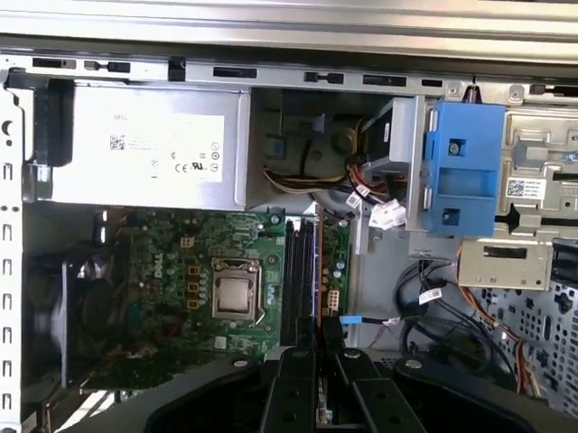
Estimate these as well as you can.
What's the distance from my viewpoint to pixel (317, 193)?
About 384 millimeters.
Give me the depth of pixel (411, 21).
About 208 millimeters.
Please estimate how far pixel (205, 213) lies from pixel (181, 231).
About 33 millimeters.
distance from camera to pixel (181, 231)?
About 380 millimeters.
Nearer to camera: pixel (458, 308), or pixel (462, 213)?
Pixel (462, 213).
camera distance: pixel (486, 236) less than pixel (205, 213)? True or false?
True.
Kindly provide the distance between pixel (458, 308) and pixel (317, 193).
About 203 millimeters.
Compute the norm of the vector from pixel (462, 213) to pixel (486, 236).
About 21 millimeters.
